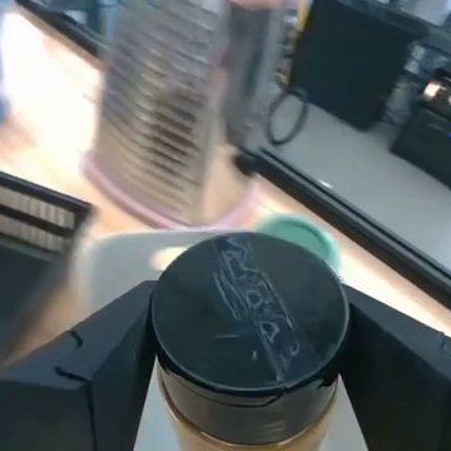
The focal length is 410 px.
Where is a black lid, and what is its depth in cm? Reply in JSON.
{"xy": [251, 311], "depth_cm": 8.6}
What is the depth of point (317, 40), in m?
2.208
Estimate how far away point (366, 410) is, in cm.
8.4
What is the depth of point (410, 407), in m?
0.069
